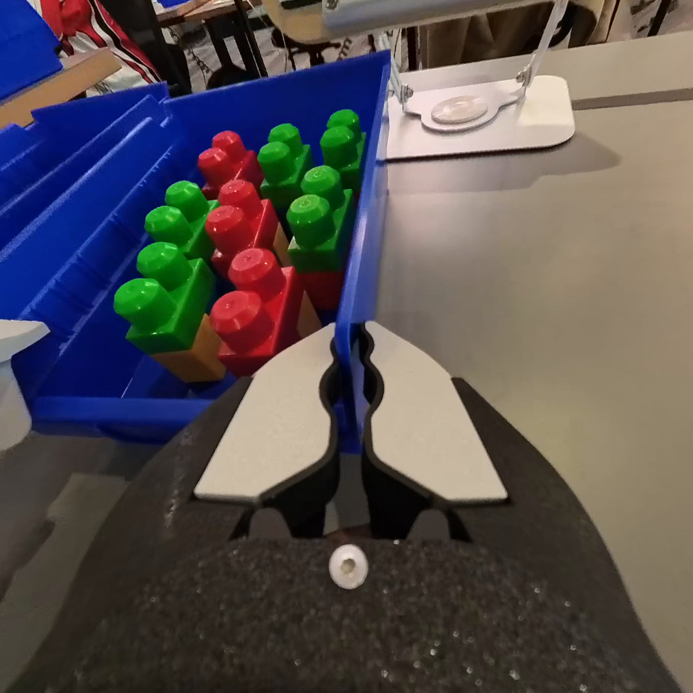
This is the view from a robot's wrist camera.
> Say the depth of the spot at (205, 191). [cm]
27.3
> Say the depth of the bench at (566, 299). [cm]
20.5
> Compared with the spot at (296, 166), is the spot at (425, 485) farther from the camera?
no
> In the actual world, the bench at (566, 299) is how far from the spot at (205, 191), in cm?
29.3
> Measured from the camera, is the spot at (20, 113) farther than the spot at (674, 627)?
yes
